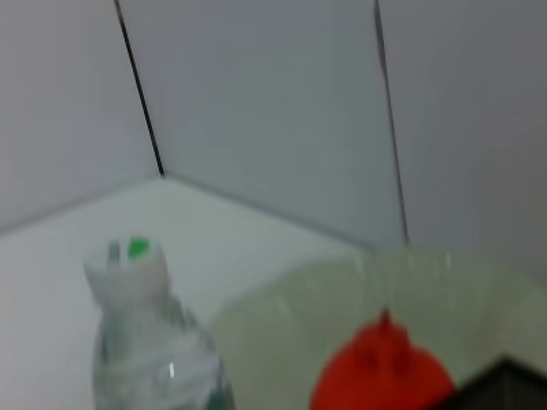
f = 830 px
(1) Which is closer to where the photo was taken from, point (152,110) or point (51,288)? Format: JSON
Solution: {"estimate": "point (51,288)"}
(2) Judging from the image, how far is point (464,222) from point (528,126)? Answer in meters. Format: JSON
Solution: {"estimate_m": 0.106}
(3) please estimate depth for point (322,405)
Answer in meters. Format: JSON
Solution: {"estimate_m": 0.453}
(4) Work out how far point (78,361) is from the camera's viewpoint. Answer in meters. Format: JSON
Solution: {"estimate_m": 0.627}
